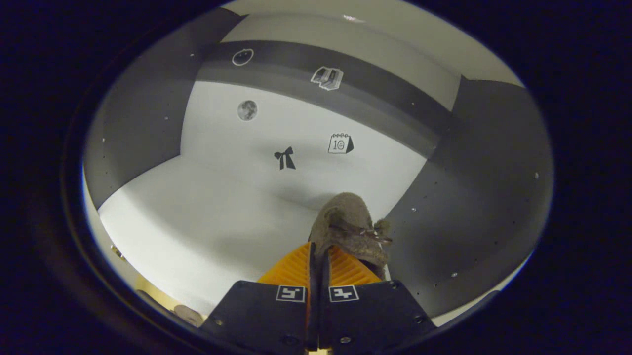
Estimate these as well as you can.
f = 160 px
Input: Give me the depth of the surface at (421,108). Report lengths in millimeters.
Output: I'd estimate 200 millimeters.
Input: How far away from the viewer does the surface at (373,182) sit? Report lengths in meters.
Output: 0.271 meters, roughly.
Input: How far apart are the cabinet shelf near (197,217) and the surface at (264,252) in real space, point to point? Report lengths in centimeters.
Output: Around 11.4 centimeters, point to point.
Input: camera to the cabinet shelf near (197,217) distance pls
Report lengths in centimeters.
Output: Roughly 17.5 centimeters from the viewpoint.
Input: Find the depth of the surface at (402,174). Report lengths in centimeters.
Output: Close to 26.0 centimeters.
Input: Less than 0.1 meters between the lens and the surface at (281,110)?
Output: no
